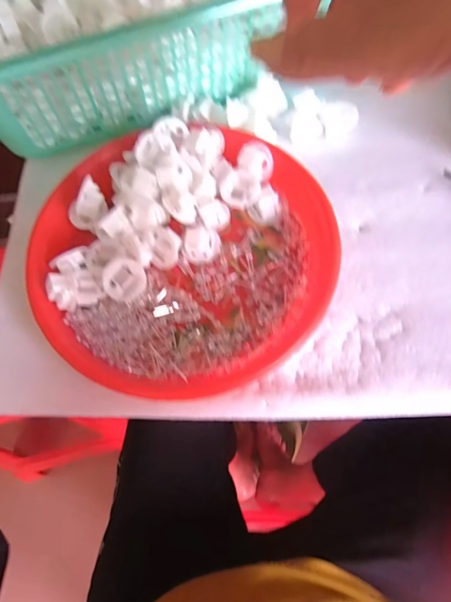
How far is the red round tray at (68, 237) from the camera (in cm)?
30.9
